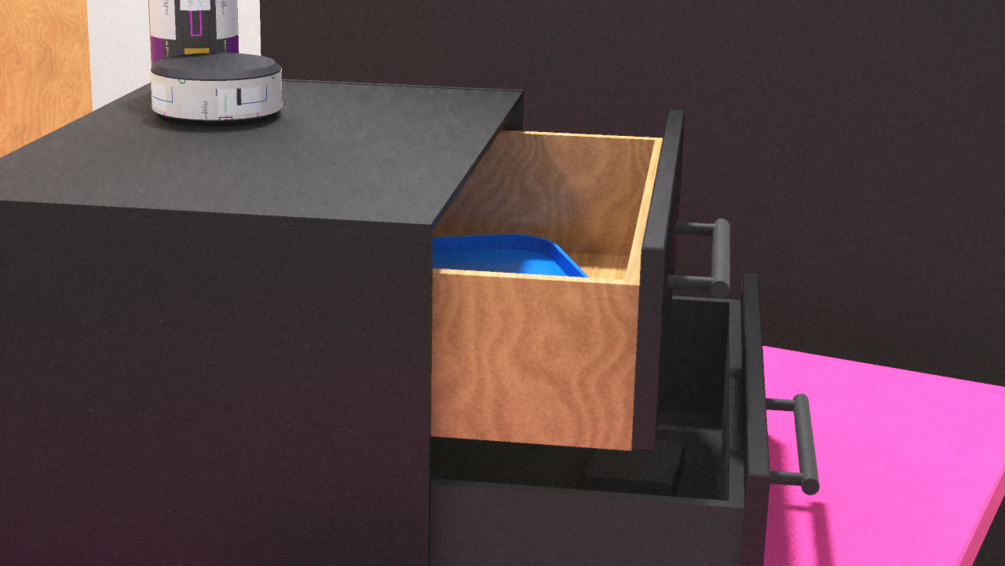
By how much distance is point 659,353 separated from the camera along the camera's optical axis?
0.82 meters

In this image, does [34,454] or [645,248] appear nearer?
[645,248]

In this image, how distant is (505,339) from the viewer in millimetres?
834

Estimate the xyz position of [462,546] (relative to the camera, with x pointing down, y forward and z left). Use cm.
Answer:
(14.3, 87.2, 2.2)

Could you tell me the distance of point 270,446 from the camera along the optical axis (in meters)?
0.86

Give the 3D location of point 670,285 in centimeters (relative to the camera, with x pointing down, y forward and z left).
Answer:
(0.2, 93.6, -9.8)

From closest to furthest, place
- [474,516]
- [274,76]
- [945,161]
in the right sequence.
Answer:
[474,516] < [274,76] < [945,161]

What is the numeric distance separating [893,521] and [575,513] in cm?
29.5

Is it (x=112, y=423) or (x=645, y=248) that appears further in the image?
(x=112, y=423)

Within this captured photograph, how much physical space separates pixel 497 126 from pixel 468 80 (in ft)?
1.64

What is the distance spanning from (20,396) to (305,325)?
0.17 m

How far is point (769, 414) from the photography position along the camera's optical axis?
4.036 feet

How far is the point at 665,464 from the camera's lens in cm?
106.4

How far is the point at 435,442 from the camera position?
114.4 cm

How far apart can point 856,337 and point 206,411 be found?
2.452 feet

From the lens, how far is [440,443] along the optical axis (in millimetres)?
1141

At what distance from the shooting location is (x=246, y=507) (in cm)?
87.2
